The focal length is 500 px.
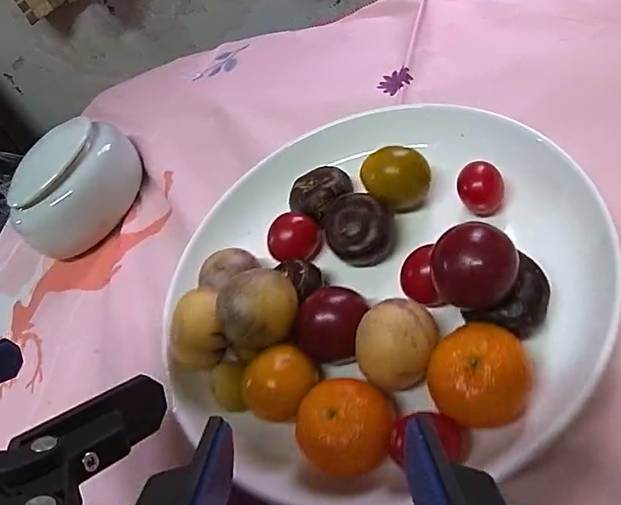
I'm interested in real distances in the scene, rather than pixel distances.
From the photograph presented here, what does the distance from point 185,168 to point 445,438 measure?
0.317 m

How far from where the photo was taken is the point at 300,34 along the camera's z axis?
495 mm

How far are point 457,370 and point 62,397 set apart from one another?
0.949 ft

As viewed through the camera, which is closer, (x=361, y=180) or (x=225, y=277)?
(x=225, y=277)

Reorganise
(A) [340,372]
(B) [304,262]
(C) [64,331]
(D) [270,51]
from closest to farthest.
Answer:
1. (A) [340,372]
2. (B) [304,262]
3. (C) [64,331]
4. (D) [270,51]

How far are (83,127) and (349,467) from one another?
0.365 meters

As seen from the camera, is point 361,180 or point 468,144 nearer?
point 468,144

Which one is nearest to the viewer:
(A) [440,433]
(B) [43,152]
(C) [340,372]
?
(A) [440,433]

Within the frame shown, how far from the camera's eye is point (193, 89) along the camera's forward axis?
1.627ft

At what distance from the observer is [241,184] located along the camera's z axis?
0.337m

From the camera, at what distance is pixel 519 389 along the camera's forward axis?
18.5cm

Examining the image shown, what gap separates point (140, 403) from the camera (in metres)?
0.134

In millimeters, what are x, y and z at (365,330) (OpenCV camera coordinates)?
(25, 35, 219)

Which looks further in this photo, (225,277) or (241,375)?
(225,277)

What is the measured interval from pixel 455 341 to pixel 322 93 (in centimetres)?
27.2

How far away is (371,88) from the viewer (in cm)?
38.1

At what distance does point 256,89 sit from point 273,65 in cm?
4.3

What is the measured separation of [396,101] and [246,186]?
130 mm

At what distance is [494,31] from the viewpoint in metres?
0.368

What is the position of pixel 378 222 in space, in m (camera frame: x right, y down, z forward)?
(0.038, -0.017, 0.274)

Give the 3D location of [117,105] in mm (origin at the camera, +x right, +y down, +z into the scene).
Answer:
(-244, -191, 577)

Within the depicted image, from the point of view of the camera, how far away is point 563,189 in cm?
24.3

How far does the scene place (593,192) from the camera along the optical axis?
0.737 feet
